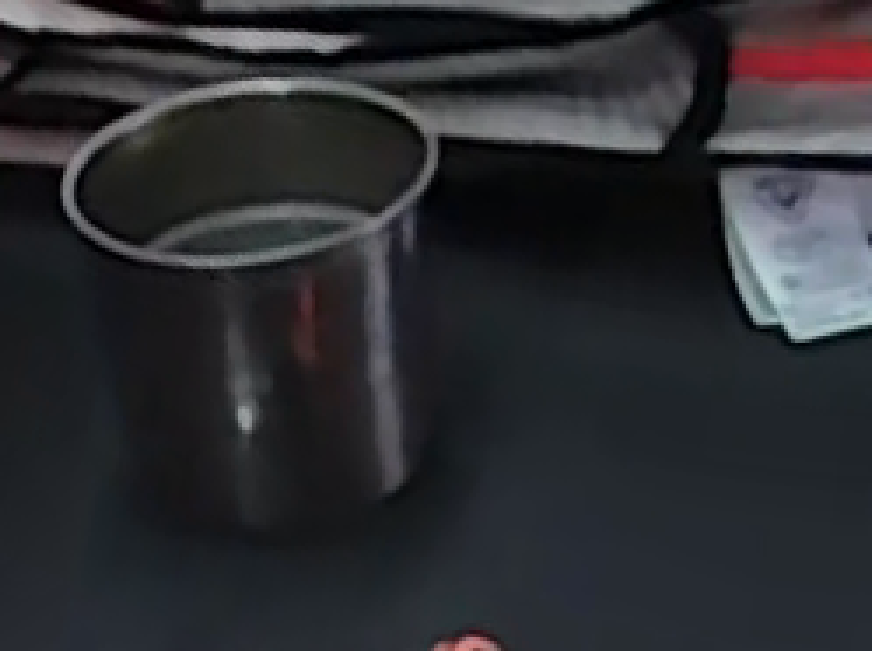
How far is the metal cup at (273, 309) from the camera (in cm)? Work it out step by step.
Endpoints: (248, 79), (248, 533)
True size ≈ 13.4 cm
Size in the image = 533 - 79 = 454 px
Focal length ≈ 2070 px
Depth = focal length * true size / size in the image = 2070 * 13.4 / 454 = 61.1 cm
